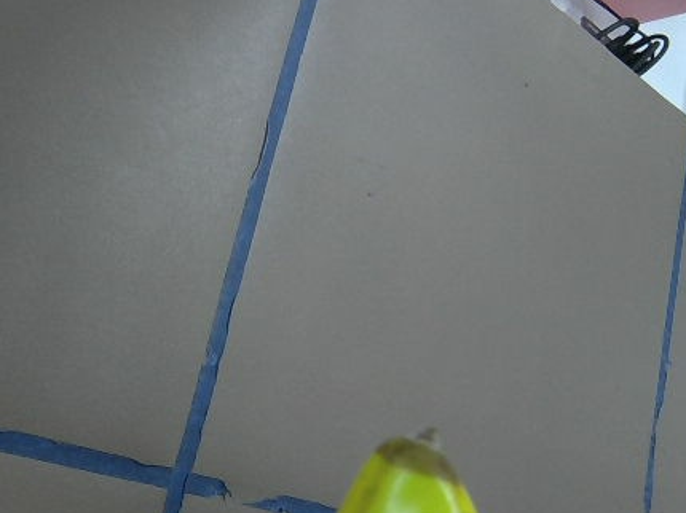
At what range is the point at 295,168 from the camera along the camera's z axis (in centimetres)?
41.7

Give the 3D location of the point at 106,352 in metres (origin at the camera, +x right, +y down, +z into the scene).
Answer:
(-0.111, 0.045, 0.339)

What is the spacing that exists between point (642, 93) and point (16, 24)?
50.5 centimetres

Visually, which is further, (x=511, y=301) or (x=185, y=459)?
(x=511, y=301)

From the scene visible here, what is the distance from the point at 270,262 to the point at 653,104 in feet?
1.36

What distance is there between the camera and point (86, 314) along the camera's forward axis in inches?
13.20

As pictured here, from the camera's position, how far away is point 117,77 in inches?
14.10

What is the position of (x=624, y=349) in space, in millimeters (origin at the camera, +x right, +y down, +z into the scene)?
(218, 73, 588)

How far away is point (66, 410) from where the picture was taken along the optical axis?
1.065 feet

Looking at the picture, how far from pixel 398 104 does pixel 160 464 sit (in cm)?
26.0

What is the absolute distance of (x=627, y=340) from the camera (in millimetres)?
592

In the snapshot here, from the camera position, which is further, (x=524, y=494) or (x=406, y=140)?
(x=524, y=494)

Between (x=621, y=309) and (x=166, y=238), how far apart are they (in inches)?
15.03

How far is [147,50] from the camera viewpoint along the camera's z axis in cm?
36.9

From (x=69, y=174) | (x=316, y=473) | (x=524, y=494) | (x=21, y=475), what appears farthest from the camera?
(x=524, y=494)

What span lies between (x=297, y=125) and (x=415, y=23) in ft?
0.41

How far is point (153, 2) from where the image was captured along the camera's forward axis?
0.38 metres

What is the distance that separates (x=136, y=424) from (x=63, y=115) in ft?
0.49

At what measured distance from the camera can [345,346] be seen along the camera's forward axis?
16.70 inches

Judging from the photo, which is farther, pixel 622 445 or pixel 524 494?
pixel 622 445

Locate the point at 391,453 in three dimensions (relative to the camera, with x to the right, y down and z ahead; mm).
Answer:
(10, 42, 159)

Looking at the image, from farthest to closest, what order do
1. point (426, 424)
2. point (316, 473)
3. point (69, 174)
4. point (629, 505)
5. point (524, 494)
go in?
1. point (629, 505)
2. point (524, 494)
3. point (426, 424)
4. point (316, 473)
5. point (69, 174)

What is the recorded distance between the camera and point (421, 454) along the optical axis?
0.16 m
